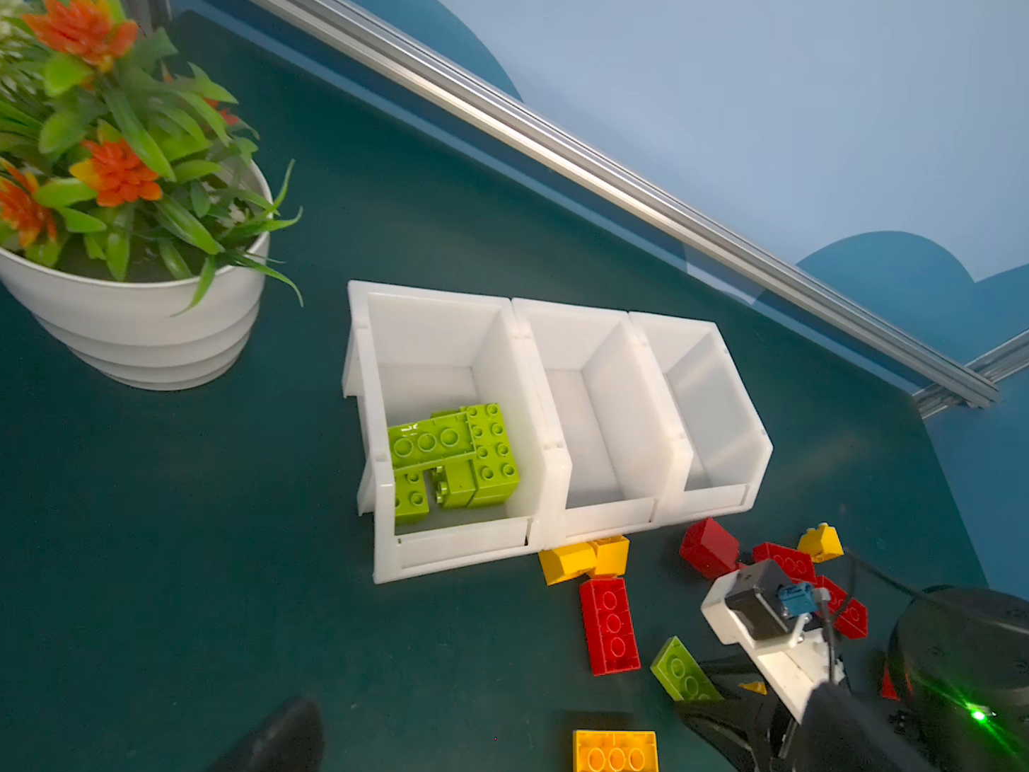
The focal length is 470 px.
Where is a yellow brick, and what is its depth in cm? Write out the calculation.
Pixel: (568, 562)
Edges: (543, 568), (594, 556)
Apparent size = √((594 - 543)² + (568 - 556)²) = 52 px
Real size ≈ 4.0 cm
Depth = focal length · real size / apparent size = 470 · 4.0 / 52 = 36.2 cm
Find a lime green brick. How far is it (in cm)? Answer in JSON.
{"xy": [676, 669], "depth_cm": 36.1}
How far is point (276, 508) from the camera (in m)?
0.303
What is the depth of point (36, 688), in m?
0.224
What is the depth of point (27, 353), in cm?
27.9
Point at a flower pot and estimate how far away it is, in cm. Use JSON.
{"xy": [129, 330], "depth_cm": 24.0}
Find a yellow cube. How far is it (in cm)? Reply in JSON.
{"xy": [817, 542], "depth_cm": 50.0}
